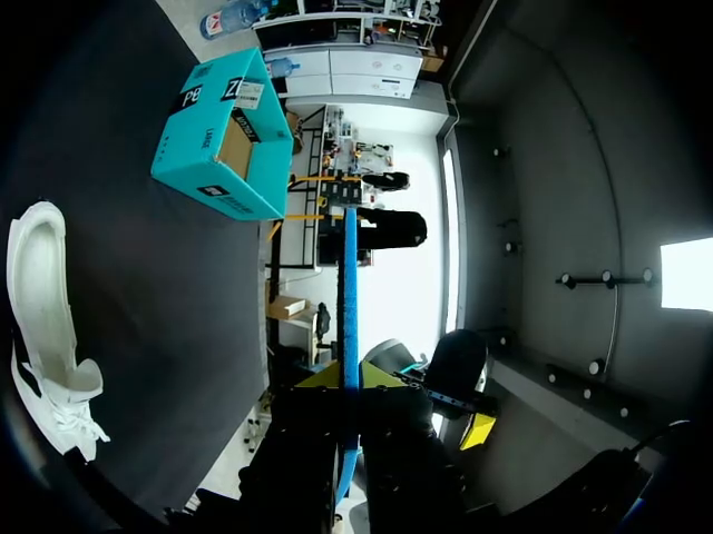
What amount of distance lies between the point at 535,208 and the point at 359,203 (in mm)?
2245

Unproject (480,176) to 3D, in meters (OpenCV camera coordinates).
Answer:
(1.892, -1.449, 2.952)

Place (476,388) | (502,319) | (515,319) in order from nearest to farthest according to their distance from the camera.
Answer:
(476,388)
(515,319)
(502,319)

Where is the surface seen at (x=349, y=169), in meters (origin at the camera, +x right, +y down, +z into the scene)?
(-0.075, -1.489, 3.166)

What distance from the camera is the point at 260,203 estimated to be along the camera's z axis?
0.493 meters

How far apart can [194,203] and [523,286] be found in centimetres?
329.7

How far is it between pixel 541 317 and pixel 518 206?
149.1 centimetres

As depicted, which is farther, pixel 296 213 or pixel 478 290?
pixel 296 213

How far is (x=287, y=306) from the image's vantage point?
8.492 ft

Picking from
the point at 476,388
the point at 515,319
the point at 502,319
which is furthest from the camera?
the point at 502,319

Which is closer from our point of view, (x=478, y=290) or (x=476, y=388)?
(x=476, y=388)

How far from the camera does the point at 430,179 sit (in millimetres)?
3345

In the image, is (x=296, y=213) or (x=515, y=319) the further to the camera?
(x=296, y=213)

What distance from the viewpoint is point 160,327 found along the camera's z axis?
32.2 cm

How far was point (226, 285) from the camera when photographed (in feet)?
1.993

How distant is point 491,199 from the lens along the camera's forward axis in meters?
2.933

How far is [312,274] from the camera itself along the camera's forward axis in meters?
3.248

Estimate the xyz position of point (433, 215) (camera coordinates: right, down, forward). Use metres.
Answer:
(1.189, -0.863, 3.314)

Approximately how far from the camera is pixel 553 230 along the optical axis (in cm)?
189.9

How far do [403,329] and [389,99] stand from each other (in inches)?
131.46

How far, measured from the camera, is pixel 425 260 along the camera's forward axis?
3.264 meters

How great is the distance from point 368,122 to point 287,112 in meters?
1.249

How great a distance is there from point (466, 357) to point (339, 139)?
133.72 inches
